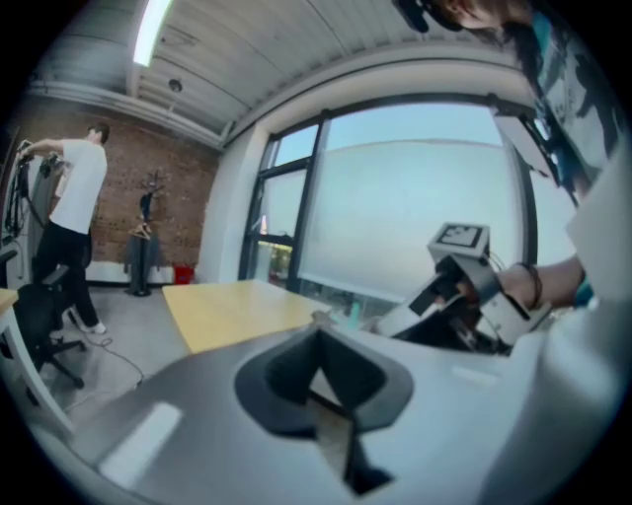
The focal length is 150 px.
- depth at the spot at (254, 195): 1858mm.
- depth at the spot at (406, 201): 957mm.
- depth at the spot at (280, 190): 1732mm.
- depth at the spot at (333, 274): 1232mm.
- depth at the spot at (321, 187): 1367mm.
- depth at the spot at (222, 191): 1916mm.
